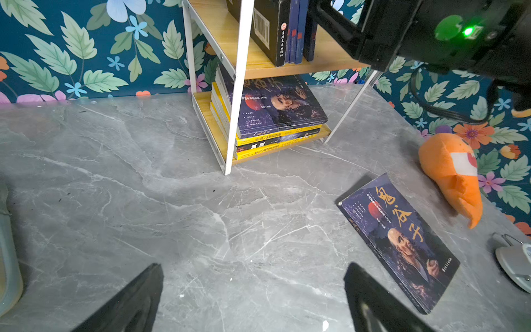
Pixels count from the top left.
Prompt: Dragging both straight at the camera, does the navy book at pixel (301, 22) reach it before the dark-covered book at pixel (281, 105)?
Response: Yes.

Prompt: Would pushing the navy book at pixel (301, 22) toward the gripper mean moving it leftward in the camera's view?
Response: Yes.

